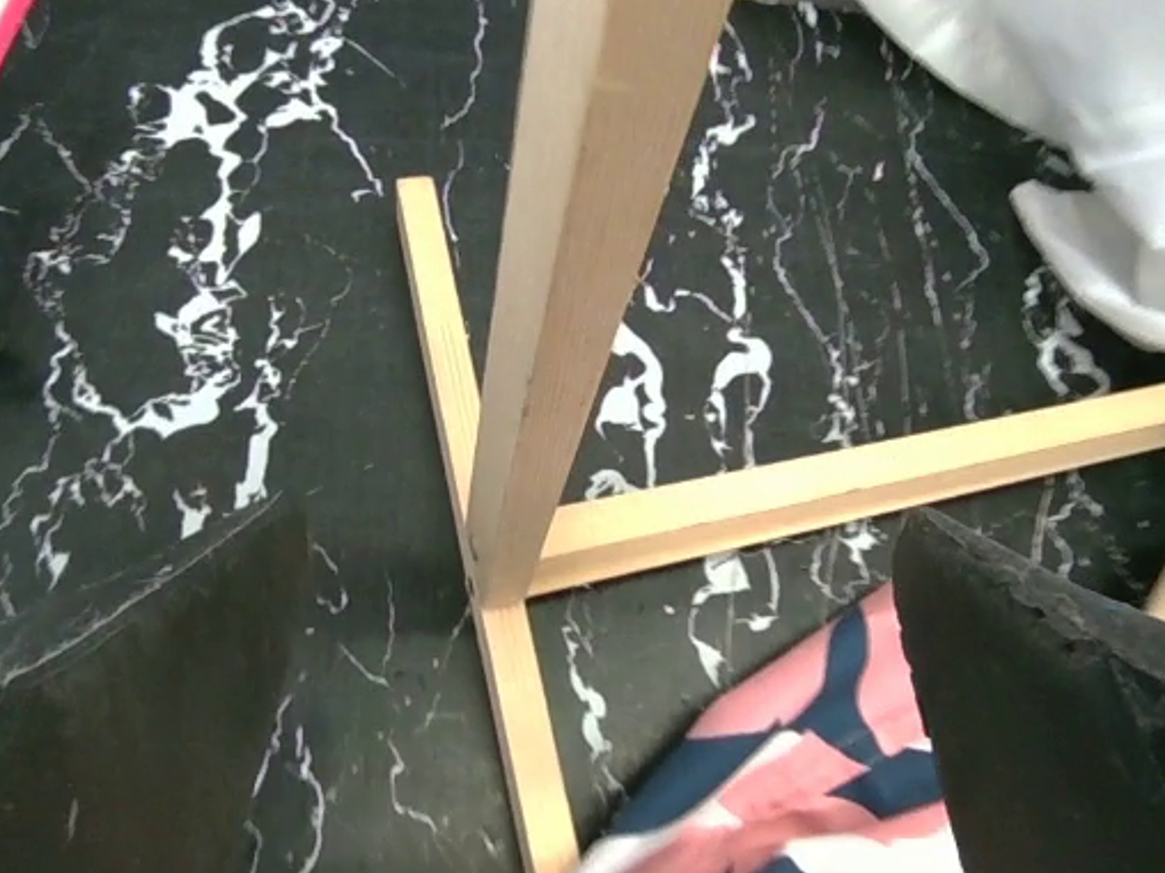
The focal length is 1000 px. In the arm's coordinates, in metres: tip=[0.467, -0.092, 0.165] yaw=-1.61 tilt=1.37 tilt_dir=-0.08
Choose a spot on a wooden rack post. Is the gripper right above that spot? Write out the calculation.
Wooden rack post: at (595, 193)
Spot straight below the gripper: (511, 697)
Error right in the image ≈ -0.008 m (measured parallel to the ground, though from here the point appears right of the landing spot)
Error up in the image ≈ 0.024 m
Image right, in the arm's axes = (cos(yaw), sin(yaw)) = (cos(-1.61), sin(-1.61)) = (-0.039, -0.999)
Image up, in the arm's axes = (-sin(yaw), cos(yaw)) = (0.999, -0.039)
Move = error right × image right + error up × image up = -0.008 × (-0.039, -0.999) + 0.024 × (0.999, -0.039) = (0.024, 0.007) m
Goal = tip + move = (0.467, -0.092) + (0.024, 0.007) = (0.491, -0.085) m
Length of the move = √(0.024² + 0.007²) = 0.025 m
Lined up (within 0.02 m)? 0.025 ≥ 0.02, so no
